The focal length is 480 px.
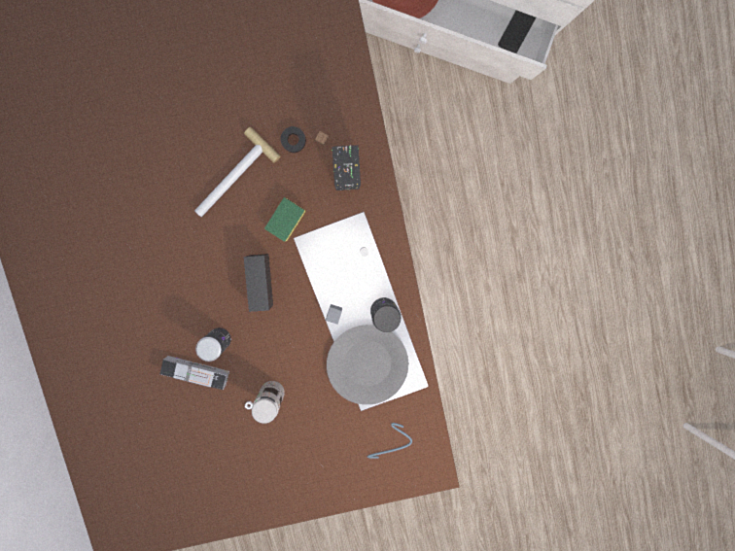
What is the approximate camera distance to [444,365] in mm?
2161

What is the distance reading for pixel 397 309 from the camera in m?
1.28

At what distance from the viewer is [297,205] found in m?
1.35

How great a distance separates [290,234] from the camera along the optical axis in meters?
1.34

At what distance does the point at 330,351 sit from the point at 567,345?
128.0 cm

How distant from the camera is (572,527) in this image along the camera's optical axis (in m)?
2.28

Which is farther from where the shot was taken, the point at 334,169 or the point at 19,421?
the point at 19,421

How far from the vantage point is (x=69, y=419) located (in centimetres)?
139.8

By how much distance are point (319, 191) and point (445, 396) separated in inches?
48.76

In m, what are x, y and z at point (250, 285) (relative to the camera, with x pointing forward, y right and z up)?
(1.295, -0.317, -0.027)

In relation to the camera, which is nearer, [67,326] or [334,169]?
[334,169]

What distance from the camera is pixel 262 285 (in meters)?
1.30

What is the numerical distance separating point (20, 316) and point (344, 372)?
93.9 centimetres

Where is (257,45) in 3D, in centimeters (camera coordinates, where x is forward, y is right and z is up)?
(130.2, -29.9, 62.2)

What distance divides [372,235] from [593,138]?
1.27 metres

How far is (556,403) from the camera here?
2.20m

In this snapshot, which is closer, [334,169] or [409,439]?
[334,169]
